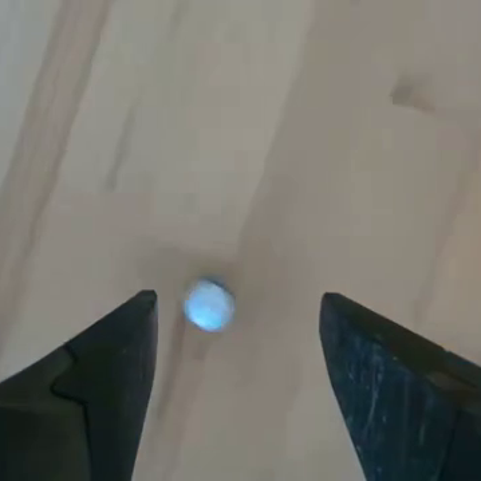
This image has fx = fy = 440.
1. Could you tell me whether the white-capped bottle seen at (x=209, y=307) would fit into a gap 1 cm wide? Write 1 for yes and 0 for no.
0
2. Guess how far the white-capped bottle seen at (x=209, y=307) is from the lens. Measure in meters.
0.170 m
